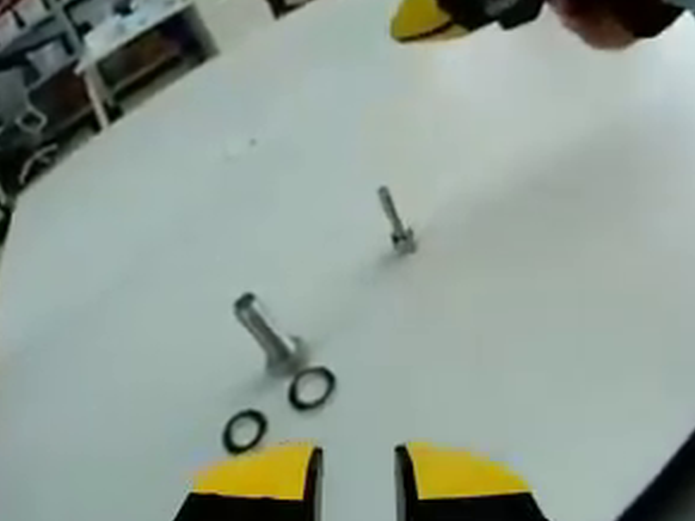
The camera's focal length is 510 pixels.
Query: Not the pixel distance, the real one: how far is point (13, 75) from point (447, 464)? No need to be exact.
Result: 5.82 m
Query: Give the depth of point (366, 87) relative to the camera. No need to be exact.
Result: 0.65 m
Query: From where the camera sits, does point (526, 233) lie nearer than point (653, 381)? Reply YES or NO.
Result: NO
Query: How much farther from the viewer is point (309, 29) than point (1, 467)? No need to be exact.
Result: 0.59 m
